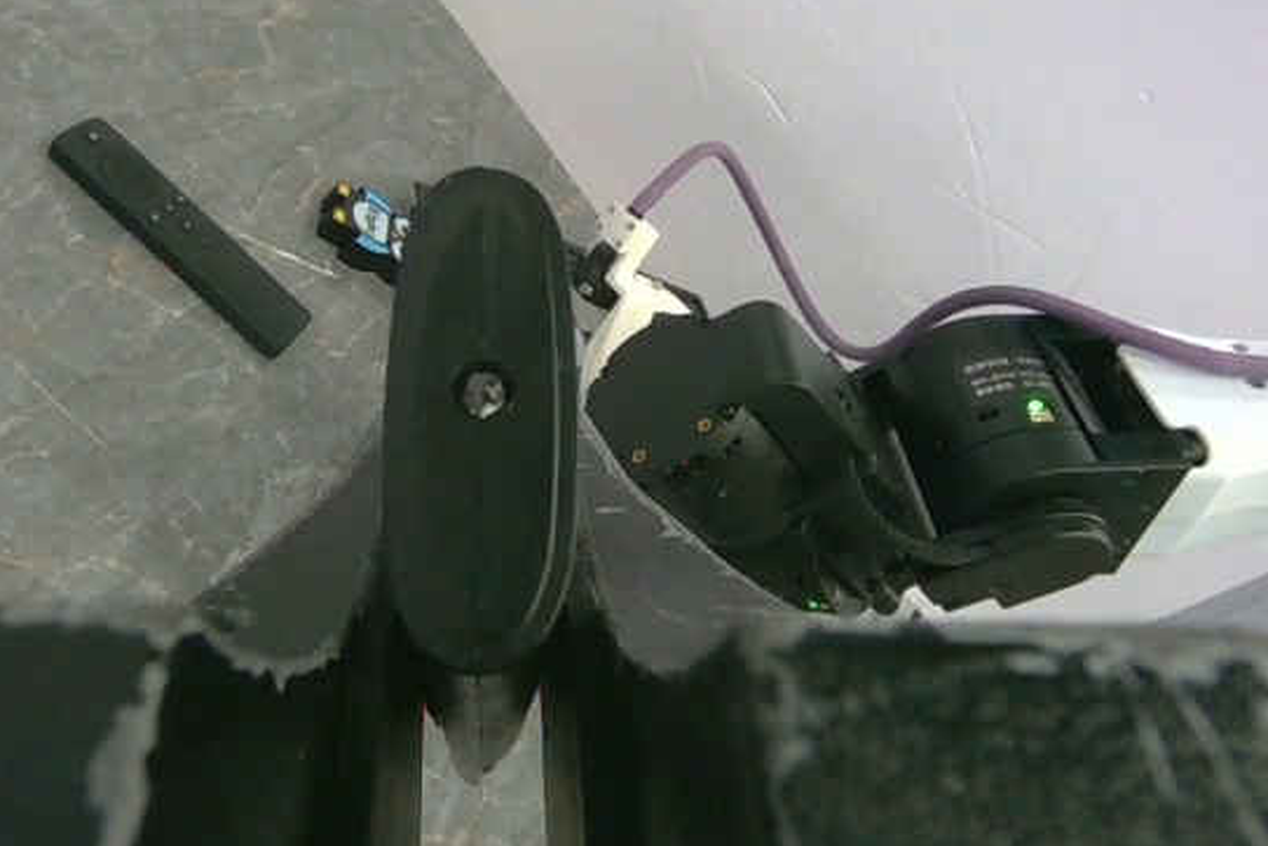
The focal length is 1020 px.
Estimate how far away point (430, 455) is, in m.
0.078
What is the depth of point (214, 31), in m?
0.647
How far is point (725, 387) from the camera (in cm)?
29.2
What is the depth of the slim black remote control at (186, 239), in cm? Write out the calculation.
Actual span ≈ 14.9 cm
Endpoints: (69, 131), (294, 339)
Span in the image = √((294 − 69)² + (339 − 131)²) = 306 px
Depth = focal length × actual span / span in the image = 1020 × 14.9 / 306 = 49.7 cm
